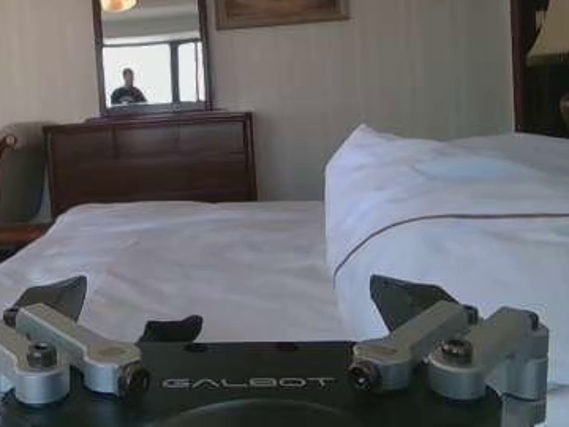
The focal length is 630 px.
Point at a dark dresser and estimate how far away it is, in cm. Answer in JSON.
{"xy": [169, 157], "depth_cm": 337.7}
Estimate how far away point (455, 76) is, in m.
3.678
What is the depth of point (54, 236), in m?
1.591
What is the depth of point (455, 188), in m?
0.633
